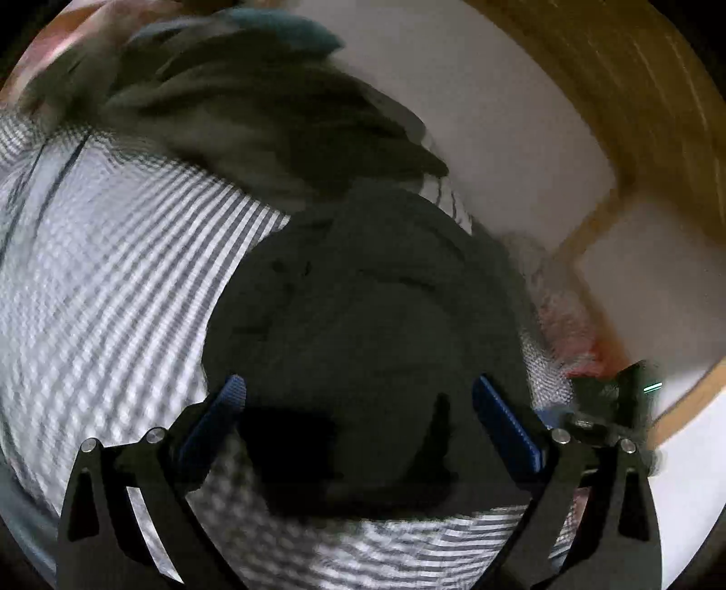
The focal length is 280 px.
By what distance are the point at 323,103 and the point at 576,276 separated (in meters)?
1.561

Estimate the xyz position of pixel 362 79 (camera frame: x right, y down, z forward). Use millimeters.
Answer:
(6, -1073, 1032)

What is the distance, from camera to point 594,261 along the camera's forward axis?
3.843 feet

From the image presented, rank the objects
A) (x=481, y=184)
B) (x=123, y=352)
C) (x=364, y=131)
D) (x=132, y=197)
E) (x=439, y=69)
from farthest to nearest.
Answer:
1. (x=481, y=184)
2. (x=439, y=69)
3. (x=364, y=131)
4. (x=132, y=197)
5. (x=123, y=352)

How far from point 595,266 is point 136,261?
182.5cm

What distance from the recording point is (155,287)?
0.217 metres

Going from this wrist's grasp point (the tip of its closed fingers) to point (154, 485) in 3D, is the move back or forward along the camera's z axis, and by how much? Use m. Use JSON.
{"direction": "back", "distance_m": 0.085}

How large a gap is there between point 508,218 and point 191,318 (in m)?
1.689

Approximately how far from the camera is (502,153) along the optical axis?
1210 millimetres

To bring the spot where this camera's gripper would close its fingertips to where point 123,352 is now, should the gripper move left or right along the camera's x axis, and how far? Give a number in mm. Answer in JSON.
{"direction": "left", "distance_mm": 198}

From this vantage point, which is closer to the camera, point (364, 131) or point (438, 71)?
point (364, 131)

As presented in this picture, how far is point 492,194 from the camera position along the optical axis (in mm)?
1378

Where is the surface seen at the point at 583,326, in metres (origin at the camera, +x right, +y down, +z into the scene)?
(0.941, 0.107, 0.903)

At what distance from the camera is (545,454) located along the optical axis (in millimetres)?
62

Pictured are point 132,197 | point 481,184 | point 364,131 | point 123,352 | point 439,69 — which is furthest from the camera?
point 481,184

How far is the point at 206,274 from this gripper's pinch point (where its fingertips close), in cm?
21.7

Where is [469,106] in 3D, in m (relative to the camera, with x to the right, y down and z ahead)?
(0.546, -0.983, 1.074)

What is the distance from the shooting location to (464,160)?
1.277 meters

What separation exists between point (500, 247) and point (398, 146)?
3.198 feet

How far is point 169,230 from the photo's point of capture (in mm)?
256

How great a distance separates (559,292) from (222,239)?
129.1cm

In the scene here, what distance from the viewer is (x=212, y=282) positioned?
259mm

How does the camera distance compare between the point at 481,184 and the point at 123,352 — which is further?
the point at 481,184

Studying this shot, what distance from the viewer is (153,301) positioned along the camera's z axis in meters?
0.210

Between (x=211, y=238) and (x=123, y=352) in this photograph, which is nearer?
(x=123, y=352)

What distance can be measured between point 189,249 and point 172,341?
11.1 cm

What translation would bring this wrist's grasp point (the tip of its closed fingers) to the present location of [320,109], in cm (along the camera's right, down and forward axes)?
(-8.2, -42.3, 33.1)
